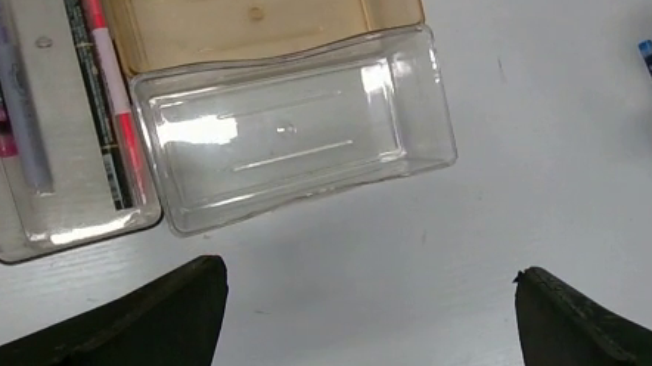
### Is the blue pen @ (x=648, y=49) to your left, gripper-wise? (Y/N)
N

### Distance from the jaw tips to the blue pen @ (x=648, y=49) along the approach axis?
305 millimeters

